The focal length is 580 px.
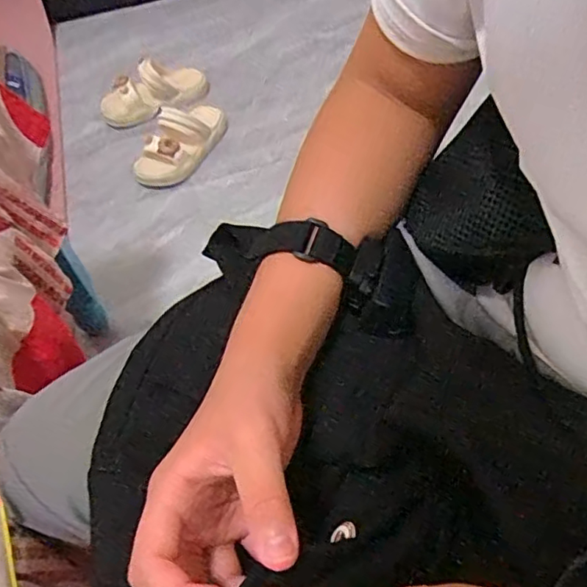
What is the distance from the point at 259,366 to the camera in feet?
1.031

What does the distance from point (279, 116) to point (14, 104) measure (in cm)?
68.1

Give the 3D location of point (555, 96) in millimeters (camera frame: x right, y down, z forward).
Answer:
(113, -84, 250)

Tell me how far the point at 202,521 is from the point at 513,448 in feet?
0.577

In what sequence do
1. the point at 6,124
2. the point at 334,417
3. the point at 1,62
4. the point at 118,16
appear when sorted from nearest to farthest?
the point at 334,417 → the point at 6,124 → the point at 1,62 → the point at 118,16

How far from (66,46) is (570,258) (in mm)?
1512

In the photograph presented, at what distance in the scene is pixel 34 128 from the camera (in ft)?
2.563

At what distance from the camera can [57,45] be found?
1.485m

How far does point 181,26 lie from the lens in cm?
151.5

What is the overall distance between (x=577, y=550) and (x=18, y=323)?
478mm

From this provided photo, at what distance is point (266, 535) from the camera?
0.258m

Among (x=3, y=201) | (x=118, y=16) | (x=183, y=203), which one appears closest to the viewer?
(x=3, y=201)

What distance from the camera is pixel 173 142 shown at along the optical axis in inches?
48.92

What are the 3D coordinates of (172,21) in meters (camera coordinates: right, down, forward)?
(-0.299, -0.675, 1.514)

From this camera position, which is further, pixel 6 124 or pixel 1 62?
pixel 1 62

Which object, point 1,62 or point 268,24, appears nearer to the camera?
point 1,62

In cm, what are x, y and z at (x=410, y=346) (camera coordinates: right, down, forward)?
(7.5, 3.4, 36.5)

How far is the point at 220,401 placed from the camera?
31.4 cm

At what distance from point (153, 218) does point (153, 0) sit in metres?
0.674

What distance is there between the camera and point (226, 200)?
124.2 cm

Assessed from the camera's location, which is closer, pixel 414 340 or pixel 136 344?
pixel 414 340

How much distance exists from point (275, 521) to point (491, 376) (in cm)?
15.8

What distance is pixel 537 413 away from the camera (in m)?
0.318
